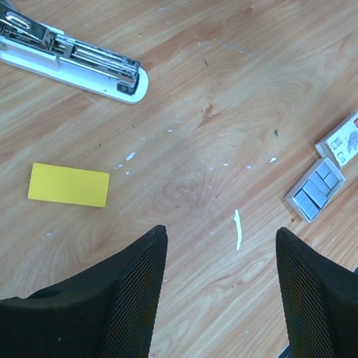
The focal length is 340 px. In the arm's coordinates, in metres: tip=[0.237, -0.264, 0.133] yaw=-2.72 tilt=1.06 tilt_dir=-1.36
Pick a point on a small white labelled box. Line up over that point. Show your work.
Small white labelled box: at (346, 138)
Going straight down, the gripper lands at: (164, 235)
Gap right in the picture ≈ 0.165 m
Gap up in the picture ≈ 0.094 m
Picture right, in the arm's axes = (cos(yaw), sin(yaw)) = (cos(-2.72), sin(-2.72)) = (-0.912, -0.409)
Picture up, in the arm's axes = (-sin(yaw), cos(yaw)) = (0.409, -0.912)
Move = gap right · picture right + gap up · picture up = 0.165 · (-0.912, -0.409) + 0.094 · (0.409, -0.912) = (-0.112, -0.153) m
Target = tip + move = (0.237, -0.264) + (-0.112, -0.153) = (0.125, -0.417) m
Length of the move = √((-0.112)² + (-0.153)²) = 0.190 m
Lined up before the move (within 0.02 m)? 0.190 ≥ 0.02, so no
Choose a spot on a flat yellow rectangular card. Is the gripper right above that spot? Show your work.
Flat yellow rectangular card: at (68, 185)
Going straight down, the gripper lands at: (164, 235)
Gap right in the picture ≈ -0.072 m
Gap up in the picture ≈ 0.031 m
Picture right, in the arm's axes = (cos(yaw), sin(yaw)) = (cos(-2.72), sin(-2.72)) = (-0.912, -0.409)
Picture up, in the arm's axes = (-sin(yaw), cos(yaw)) = (0.409, -0.912)
Move = gap right · picture right + gap up · picture up = -0.072 · (-0.912, -0.409) + 0.031 · (0.409, -0.912) = (0.078, 0.001) m
Target = tip + move = (0.237, -0.264) + (0.078, 0.001) = (0.315, -0.263) m
Length of the move = √(0.078² + 0.001²) = 0.078 m
Lined up (within 0.02 m)? 0.078 ≥ 0.02, so no
